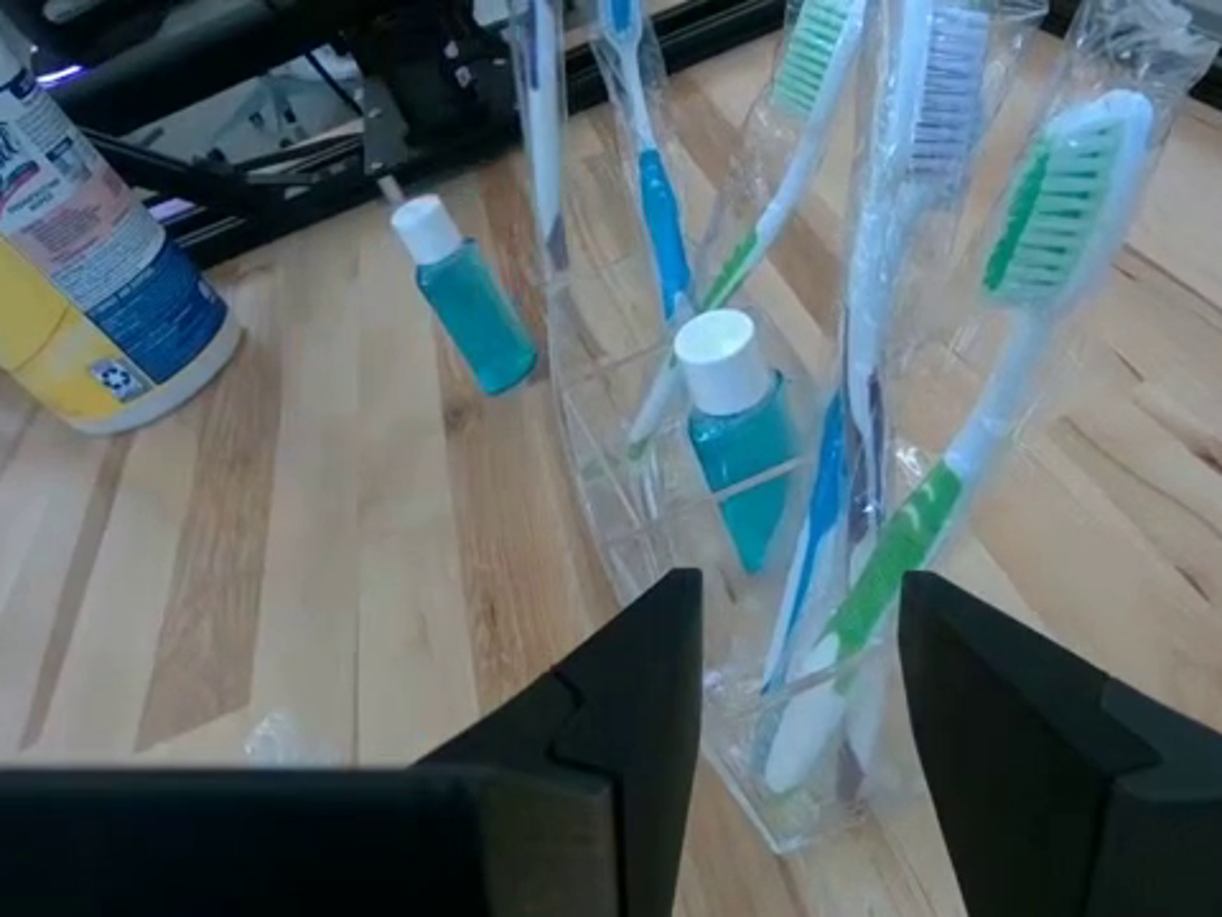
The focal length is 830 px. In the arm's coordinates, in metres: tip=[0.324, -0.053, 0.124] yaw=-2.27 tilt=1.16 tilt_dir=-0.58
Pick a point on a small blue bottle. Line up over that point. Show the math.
Small blue bottle: at (729, 439)
Going straight down, the gripper lands: below the picture
Gap right in the picture ≈ -0.027 m
Gap up in the picture ≈ 0.108 m
Picture right, in the arm's axes = (cos(yaw), sin(yaw)) = (cos(-2.27), sin(-2.27)) = (-0.644, -0.765)
Picture up, in the arm's axes = (-sin(yaw), cos(yaw)) = (0.765, -0.644)
Move = gap right · picture right + gap up · picture up = -0.027 · (-0.644, -0.765) + 0.108 · (0.765, -0.644) = (0.100, -0.049) m
Goal = tip + move = (0.324, -0.053) + (0.100, -0.049) = (0.424, -0.102) m
Length of the move = √(0.100² + (-0.049)²) = 0.111 m
Already lined up (within 0.02 m)? 0.111 ≥ 0.02, so no
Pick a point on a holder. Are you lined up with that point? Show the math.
Holder: at (775, 739)
Going straight down, the gripper lands: below the picture
Gap right in the picture ≈ -0.027 m
Gap up in the picture ≈ 0.038 m
Picture right, in the arm's axes = (cos(yaw), sin(yaw)) = (cos(-2.27), sin(-2.27)) = (-0.644, -0.765)
Picture up, in the arm's axes = (-sin(yaw), cos(yaw)) = (0.765, -0.644)
Move = gap right · picture right + gap up · picture up = -0.027 · (-0.644, -0.765) + 0.038 · (0.765, -0.644) = (0.046, -0.004) m
Goal = tip + move = (0.324, -0.053) + (0.046, -0.004) = (0.370, -0.057) m
Length of the move = √(0.046² + (-0.004)²) = 0.046 m
Lined up (within 0.02 m)? 0.046 ≥ 0.02, so no
